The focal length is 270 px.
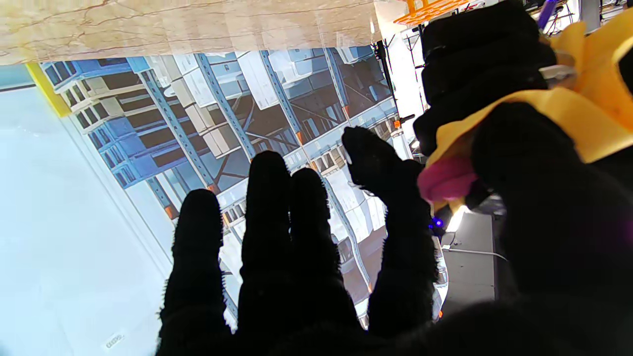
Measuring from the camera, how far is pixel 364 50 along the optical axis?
0.907 metres

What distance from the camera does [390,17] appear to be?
60.3cm

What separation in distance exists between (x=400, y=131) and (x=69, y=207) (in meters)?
0.937

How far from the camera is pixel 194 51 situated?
432 mm

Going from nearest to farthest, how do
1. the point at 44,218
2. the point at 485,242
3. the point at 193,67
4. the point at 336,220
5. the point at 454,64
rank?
the point at 454,64
the point at 44,218
the point at 193,67
the point at 336,220
the point at 485,242

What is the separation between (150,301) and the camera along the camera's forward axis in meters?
0.357

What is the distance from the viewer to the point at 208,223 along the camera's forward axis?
11.1 centimetres

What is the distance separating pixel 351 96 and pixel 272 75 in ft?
0.966

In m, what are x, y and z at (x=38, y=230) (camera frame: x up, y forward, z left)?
(-0.059, 0.293, 0.307)

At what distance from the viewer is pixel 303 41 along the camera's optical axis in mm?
595

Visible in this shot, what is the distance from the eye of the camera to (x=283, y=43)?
559 mm

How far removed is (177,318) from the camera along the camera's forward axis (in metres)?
0.090

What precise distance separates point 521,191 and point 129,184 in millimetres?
423

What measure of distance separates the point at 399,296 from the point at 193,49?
1.534 feet

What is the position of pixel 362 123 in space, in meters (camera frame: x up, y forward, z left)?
(0.165, 0.824, -0.140)

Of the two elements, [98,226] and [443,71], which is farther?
[98,226]

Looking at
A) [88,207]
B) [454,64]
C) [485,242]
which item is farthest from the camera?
[485,242]

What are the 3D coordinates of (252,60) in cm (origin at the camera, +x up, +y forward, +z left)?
(24.0, 55.2, 13.0)

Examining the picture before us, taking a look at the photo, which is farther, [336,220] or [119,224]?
[336,220]

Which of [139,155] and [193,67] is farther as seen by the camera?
[193,67]

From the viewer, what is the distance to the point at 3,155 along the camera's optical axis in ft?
0.928

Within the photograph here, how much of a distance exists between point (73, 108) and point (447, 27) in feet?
1.371

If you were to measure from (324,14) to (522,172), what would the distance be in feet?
1.573
